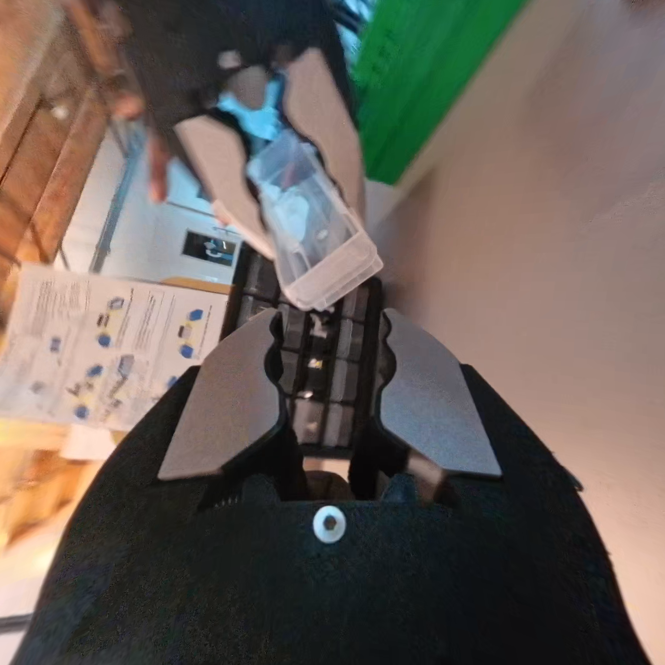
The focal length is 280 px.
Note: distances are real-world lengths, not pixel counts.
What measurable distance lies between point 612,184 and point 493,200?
0.095 metres

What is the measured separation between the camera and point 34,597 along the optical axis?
3.251 m

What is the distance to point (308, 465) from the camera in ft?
1.785

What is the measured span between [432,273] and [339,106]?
217mm

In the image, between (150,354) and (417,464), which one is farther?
(150,354)

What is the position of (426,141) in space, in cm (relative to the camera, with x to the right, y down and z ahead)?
(13.2, -26.9, 39.2)

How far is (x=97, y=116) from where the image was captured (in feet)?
12.888

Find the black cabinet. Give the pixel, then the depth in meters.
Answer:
(345, 378), 0.388 meters

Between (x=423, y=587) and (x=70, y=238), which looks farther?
(x=70, y=238)

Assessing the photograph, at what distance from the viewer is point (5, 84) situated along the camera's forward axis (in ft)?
8.196

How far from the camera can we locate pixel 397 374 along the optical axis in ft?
0.288

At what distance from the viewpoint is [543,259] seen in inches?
8.07

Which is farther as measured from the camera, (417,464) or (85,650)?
(417,464)

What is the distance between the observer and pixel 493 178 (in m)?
0.265

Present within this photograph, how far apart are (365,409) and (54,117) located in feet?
17.683

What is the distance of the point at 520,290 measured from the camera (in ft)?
0.715

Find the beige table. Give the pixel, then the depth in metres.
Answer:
[522,251], 0.222 metres

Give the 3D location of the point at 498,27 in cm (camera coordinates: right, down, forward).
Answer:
(16.6, -30.4, 27.8)

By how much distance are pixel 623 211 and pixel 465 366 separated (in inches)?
6.68
